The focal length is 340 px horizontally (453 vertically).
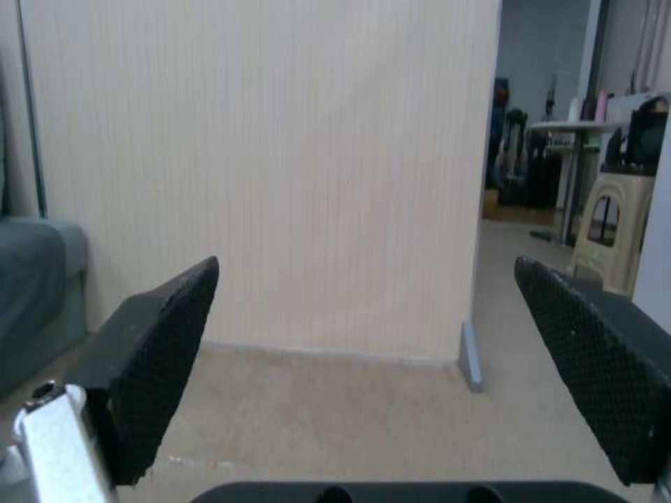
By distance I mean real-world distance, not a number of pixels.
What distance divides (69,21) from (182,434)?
2.901ft

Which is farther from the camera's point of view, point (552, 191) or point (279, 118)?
point (552, 191)

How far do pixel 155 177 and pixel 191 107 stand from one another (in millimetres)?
195

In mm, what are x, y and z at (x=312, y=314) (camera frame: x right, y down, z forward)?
(-70, 146, 1062)

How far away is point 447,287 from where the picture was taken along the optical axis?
1002 mm

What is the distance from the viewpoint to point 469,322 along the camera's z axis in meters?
1.010

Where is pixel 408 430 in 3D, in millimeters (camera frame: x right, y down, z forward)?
(171, 311, 785)

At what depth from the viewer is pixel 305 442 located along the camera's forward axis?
765mm

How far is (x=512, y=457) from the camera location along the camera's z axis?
0.717m

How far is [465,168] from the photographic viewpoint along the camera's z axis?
922 mm

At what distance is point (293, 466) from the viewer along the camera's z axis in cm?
71.4

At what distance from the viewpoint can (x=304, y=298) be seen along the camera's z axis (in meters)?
1.054

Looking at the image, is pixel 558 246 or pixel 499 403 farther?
pixel 558 246

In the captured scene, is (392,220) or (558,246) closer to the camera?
(392,220)

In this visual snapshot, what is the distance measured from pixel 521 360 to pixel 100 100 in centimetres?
139.6

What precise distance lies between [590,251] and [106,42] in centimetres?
211.0

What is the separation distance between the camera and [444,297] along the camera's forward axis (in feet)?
3.311

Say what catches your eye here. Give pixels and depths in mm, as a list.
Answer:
- stool [616,223]: 1710 mm
